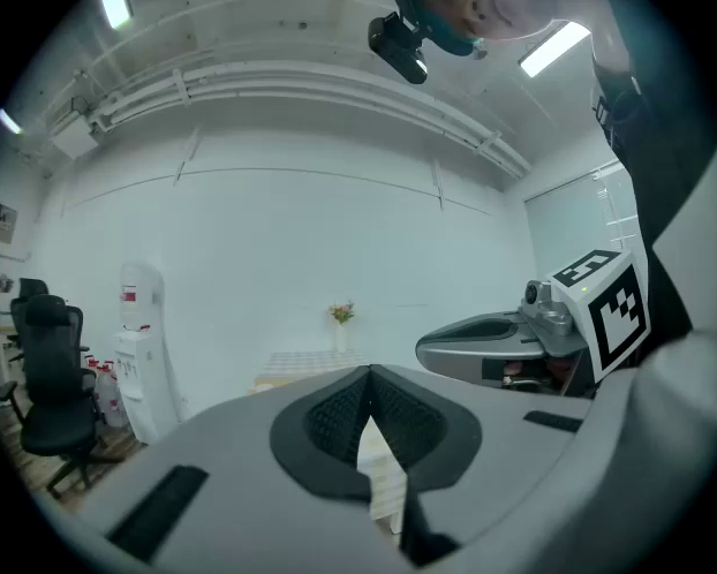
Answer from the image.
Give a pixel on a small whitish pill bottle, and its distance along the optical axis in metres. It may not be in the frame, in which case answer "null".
null
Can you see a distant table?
yes
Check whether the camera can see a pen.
no
